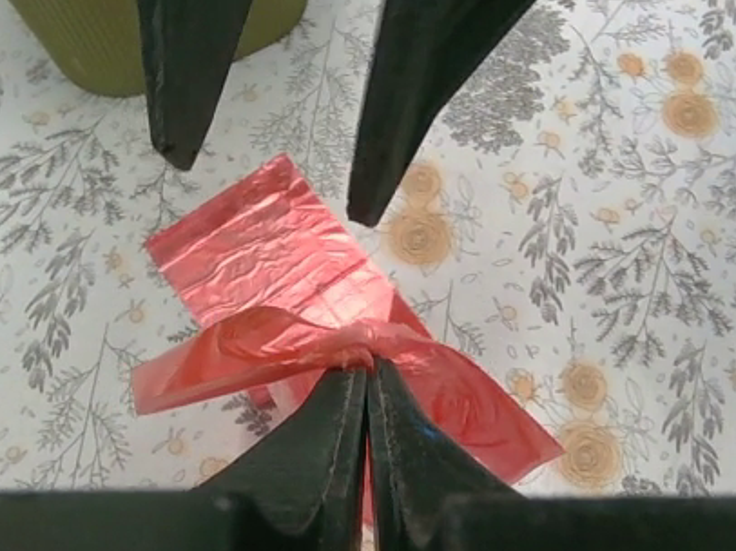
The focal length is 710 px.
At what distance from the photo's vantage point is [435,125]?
505 mm

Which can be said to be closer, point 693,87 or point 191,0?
point 191,0

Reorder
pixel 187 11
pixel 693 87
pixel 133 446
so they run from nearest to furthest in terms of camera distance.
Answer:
pixel 187 11 → pixel 133 446 → pixel 693 87

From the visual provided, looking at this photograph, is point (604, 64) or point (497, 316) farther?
point (604, 64)

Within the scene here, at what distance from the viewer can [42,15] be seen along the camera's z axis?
43.5 centimetres

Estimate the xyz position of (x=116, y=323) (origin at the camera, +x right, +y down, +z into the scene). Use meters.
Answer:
(-0.159, 0.030, 0.450)

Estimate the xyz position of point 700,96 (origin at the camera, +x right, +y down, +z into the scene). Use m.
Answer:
(0.243, -0.130, 0.516)

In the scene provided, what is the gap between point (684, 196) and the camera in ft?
1.592

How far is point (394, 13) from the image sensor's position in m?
0.119

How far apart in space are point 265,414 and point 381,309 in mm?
97

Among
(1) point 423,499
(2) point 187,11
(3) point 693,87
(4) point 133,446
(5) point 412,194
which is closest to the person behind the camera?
(1) point 423,499

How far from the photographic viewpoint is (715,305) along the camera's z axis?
0.456 metres

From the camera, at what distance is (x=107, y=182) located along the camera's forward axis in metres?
0.488

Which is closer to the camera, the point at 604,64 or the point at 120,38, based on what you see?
the point at 120,38

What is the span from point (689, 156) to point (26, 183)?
461mm

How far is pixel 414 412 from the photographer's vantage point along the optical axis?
10.9 cm

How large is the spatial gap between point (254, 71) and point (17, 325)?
24.0 cm

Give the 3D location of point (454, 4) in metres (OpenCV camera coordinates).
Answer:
(0.014, -0.045, 0.118)

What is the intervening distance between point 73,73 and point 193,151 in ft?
1.291

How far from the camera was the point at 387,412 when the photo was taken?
11.1 centimetres

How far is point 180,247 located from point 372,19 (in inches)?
9.02

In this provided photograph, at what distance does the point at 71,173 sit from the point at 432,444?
0.460 m

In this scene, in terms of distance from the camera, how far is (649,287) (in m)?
0.460
